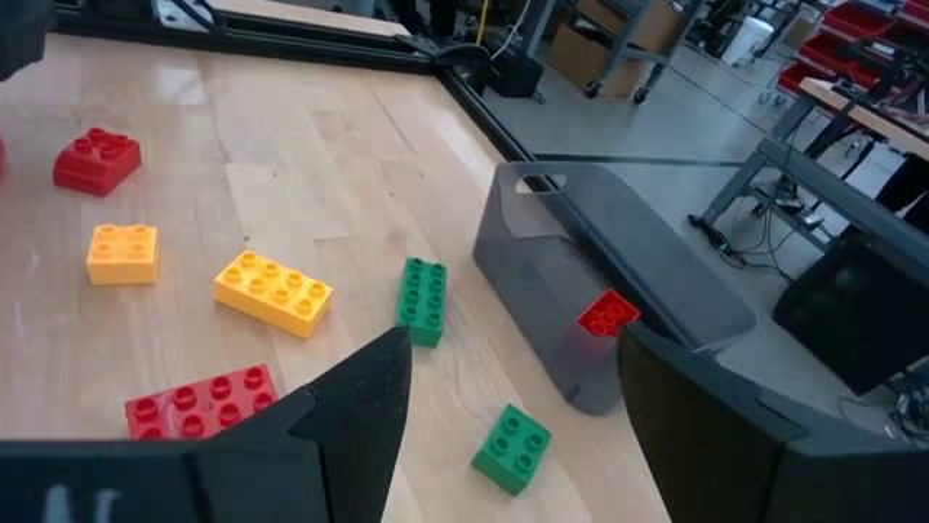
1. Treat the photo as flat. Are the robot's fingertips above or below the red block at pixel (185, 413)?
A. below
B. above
B
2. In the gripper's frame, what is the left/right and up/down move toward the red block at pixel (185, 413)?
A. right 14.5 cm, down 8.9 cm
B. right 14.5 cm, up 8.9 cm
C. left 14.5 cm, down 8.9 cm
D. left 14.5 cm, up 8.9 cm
C
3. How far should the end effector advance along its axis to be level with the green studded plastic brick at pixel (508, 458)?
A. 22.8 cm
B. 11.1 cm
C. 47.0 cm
B
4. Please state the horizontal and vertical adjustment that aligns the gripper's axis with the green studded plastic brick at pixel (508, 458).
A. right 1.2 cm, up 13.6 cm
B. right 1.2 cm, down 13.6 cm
B
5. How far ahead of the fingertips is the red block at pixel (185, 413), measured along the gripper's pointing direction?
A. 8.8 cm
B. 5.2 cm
A
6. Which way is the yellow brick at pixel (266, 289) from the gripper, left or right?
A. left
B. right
A
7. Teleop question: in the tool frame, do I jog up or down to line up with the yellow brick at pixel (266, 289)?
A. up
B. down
B
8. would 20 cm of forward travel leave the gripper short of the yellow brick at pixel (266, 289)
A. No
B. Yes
A
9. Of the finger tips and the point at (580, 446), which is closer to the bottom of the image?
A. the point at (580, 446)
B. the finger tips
A
